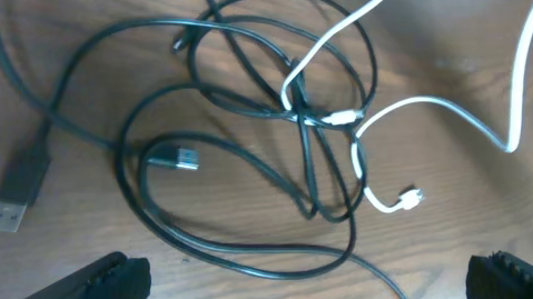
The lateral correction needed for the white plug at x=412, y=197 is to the right.
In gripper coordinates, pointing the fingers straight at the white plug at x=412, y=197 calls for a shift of 10 centimeters to the right and 12 centimeters down.
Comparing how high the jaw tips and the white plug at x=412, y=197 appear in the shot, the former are lower.
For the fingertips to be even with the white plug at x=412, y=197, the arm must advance 22 centimeters.
